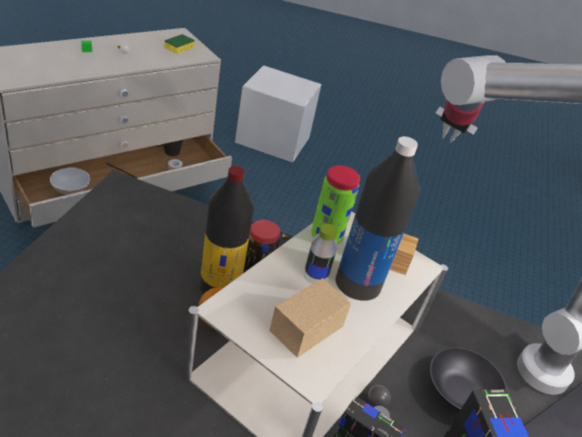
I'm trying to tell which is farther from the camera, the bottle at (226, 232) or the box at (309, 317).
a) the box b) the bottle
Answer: b
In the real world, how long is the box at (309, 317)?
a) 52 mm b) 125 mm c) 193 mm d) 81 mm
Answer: b
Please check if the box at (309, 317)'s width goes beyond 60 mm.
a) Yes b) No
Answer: a
